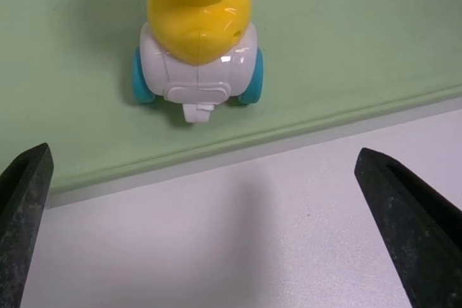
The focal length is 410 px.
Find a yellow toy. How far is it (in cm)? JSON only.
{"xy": [198, 67], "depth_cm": 16.0}
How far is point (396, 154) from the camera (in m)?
0.188
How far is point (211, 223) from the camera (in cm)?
18.0
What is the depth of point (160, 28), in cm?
15.7
